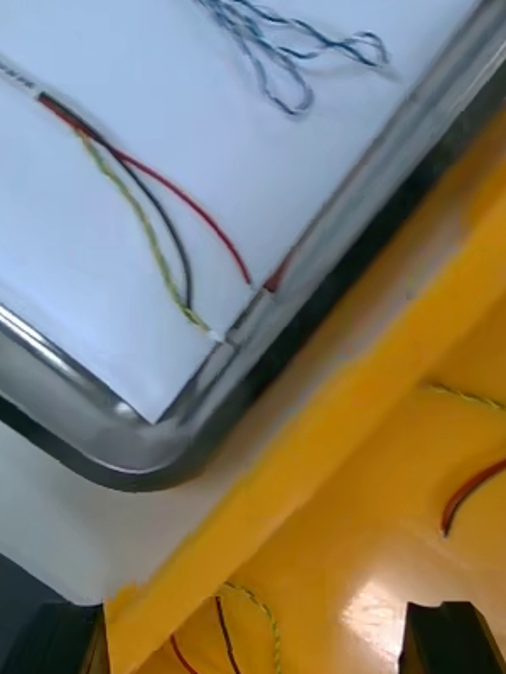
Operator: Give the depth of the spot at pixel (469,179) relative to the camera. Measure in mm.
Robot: About 220 mm
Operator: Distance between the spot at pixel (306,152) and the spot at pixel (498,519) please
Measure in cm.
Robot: About 16.1 cm
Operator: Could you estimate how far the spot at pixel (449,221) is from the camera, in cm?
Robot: About 22.6 cm
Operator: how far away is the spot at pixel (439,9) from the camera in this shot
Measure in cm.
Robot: About 20.0 cm
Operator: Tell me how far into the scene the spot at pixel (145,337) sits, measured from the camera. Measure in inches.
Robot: About 10.2 in
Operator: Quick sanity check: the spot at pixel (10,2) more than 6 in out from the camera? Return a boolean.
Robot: True
